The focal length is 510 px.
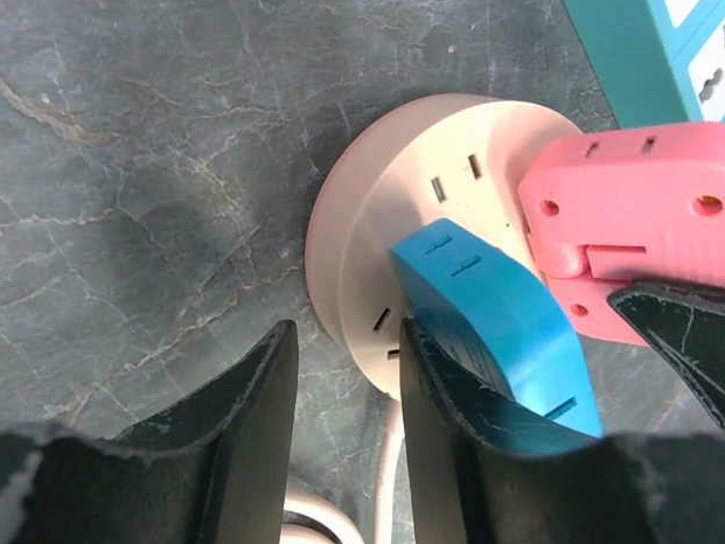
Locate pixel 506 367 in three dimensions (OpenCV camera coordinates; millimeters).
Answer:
(28, 19, 101)

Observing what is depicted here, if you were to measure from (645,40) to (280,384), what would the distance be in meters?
0.178

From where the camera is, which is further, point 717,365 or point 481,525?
point 717,365

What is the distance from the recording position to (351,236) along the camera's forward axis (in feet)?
0.448

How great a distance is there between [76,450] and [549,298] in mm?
94

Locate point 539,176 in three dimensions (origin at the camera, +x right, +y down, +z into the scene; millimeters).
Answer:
(47, -25, 133)

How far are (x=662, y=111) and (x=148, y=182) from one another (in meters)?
0.195

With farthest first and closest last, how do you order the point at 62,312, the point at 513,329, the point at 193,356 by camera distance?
the point at 193,356, the point at 62,312, the point at 513,329

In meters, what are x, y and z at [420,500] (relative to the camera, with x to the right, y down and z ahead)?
(0.012, 0.045, 0.101)

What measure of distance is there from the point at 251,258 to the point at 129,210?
0.037 meters

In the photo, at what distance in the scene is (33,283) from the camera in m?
0.127

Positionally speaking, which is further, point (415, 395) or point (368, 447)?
point (368, 447)

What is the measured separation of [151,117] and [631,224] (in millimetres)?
127

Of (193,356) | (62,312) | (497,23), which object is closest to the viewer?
(62,312)

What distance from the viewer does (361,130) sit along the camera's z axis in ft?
0.535

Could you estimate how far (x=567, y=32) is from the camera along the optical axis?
19.8cm

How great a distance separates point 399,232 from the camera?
0.462 feet

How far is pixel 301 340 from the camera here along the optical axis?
0.169m

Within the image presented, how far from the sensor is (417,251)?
128 mm

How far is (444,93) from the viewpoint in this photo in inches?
6.68

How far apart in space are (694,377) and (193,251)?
14.4cm

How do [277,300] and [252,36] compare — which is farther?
[277,300]

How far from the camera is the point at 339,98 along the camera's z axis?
0.157 m
